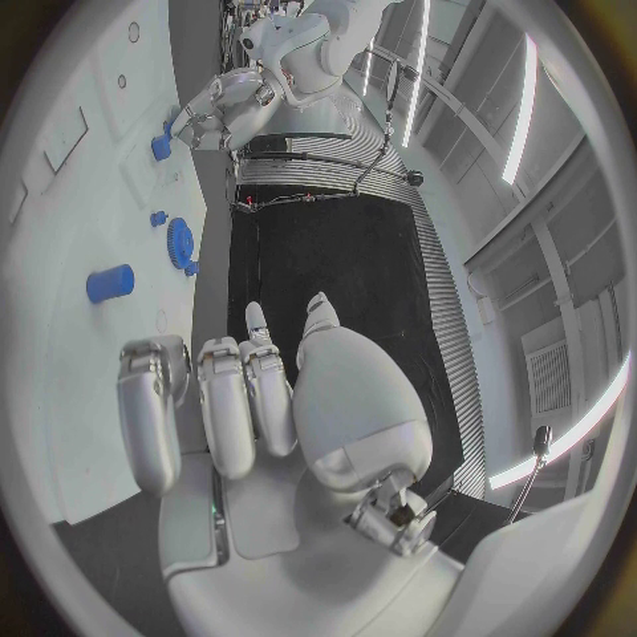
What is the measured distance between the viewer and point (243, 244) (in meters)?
0.925

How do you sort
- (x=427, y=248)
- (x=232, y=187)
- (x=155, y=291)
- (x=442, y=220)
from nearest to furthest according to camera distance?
(x=155, y=291)
(x=232, y=187)
(x=427, y=248)
(x=442, y=220)

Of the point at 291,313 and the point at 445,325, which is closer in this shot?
the point at 291,313

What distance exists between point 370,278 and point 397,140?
87.68 inches

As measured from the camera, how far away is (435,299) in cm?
132.3

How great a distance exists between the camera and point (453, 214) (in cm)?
183.4

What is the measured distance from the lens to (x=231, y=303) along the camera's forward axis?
87.2cm

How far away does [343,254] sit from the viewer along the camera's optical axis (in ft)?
3.636

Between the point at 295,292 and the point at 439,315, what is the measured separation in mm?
1210

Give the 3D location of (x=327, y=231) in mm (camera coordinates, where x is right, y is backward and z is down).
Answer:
(89, -1091, -440)

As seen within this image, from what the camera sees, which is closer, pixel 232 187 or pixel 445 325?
pixel 232 187

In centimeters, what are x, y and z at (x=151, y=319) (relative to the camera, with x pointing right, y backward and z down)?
(-18.3, -15.5, 0.1)

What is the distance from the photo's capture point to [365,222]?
46.76 inches

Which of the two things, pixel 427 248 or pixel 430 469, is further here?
pixel 427 248

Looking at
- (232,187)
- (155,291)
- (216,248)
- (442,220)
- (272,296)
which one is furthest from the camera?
(442,220)

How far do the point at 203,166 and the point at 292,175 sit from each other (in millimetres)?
846

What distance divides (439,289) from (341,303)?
1024 millimetres

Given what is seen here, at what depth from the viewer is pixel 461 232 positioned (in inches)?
69.96

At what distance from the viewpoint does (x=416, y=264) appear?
131.6 centimetres

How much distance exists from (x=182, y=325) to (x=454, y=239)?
8.314 feet

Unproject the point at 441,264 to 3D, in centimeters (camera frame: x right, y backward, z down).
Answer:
(125.9, -146.6, -41.8)

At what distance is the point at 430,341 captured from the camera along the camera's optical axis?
1.193m

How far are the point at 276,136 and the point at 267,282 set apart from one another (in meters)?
0.593
